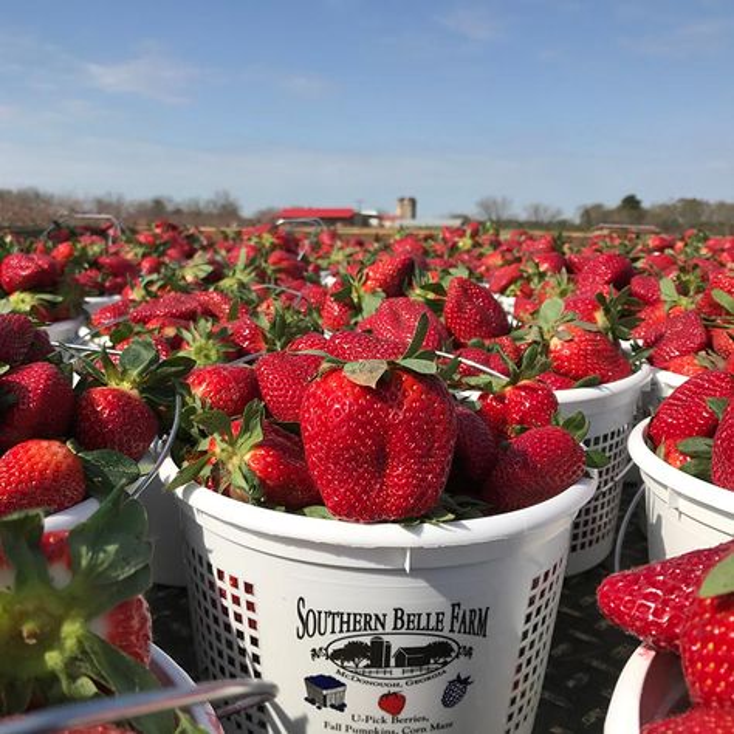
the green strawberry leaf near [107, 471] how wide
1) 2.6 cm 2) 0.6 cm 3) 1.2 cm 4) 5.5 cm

1) 2.6 cm

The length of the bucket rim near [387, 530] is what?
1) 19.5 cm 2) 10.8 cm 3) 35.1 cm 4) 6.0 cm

1) 19.5 cm

